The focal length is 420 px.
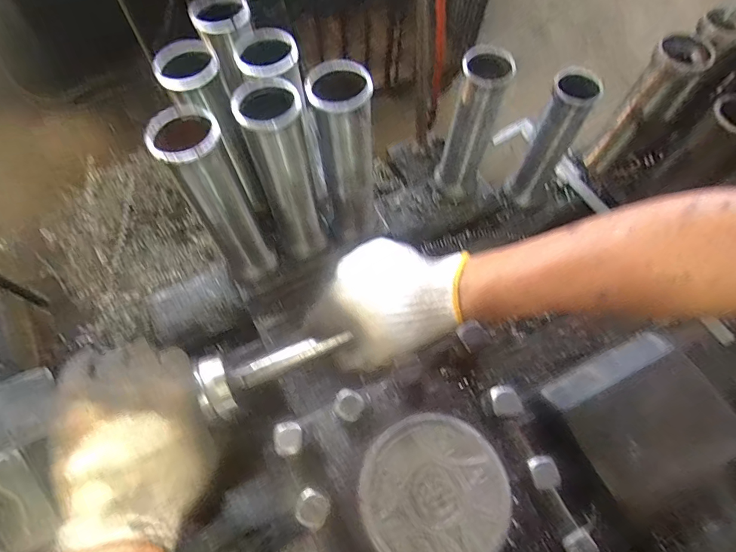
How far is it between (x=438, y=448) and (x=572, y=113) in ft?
1.30

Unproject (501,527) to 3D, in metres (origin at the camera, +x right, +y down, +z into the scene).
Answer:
(0.071, 0.134, 0.224)

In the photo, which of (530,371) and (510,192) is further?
(510,192)

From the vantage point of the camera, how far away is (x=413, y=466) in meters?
0.24

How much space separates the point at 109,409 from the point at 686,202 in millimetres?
380

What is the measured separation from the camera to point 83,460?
0.26 m

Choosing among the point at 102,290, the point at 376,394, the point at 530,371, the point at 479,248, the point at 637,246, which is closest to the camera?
the point at 637,246

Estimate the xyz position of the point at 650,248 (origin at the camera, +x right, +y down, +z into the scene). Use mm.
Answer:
(170, -17, 253)

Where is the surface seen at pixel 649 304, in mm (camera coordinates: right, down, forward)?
(174, 18, 260)

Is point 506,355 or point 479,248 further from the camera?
point 479,248

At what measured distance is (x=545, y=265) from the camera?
0.27 meters

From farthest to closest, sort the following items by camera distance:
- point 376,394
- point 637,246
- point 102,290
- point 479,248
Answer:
point 102,290
point 479,248
point 376,394
point 637,246

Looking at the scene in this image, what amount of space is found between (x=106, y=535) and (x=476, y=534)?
0.21 metres

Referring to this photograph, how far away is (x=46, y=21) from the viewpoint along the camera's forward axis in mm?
1578

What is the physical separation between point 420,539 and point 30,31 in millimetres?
2185

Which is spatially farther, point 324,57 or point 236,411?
point 324,57

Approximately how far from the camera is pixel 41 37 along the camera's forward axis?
1.61m

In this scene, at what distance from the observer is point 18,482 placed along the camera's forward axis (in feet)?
0.85

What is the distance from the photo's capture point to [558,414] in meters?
0.37

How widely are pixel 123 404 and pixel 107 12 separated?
189.5cm

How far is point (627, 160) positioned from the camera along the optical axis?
0.61m

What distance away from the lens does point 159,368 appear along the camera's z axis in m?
0.31

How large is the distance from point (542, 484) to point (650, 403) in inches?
8.39
